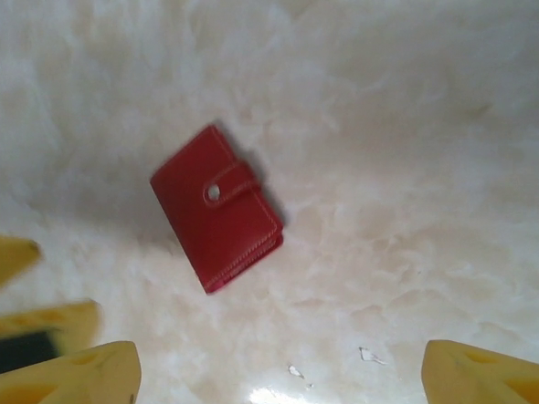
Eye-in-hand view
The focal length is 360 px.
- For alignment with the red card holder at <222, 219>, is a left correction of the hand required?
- Yep
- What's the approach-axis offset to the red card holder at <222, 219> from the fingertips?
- Still 6.3 inches.
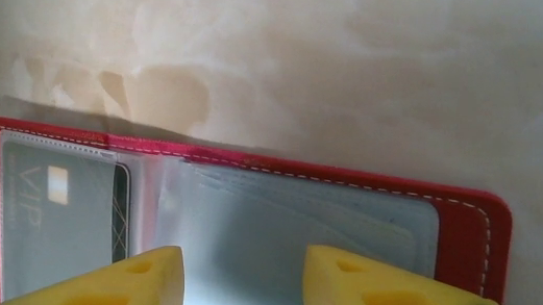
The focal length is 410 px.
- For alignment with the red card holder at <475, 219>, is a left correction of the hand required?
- Nope
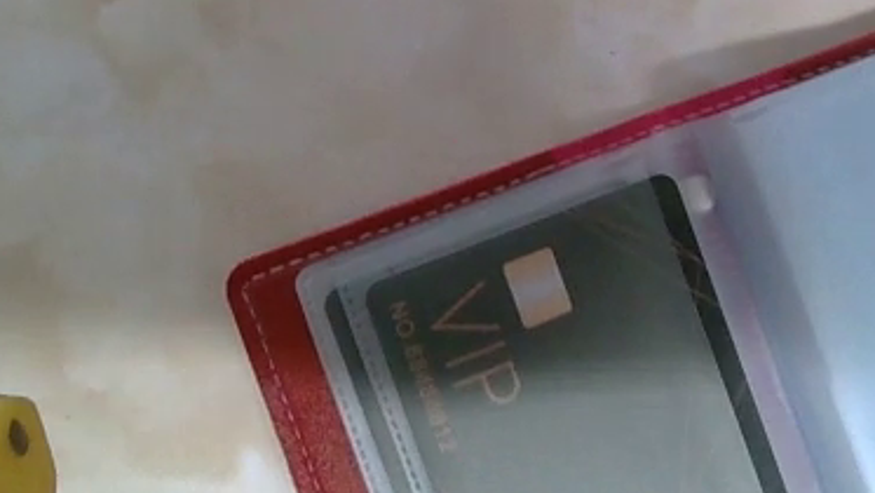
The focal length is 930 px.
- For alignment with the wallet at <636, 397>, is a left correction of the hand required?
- Nope
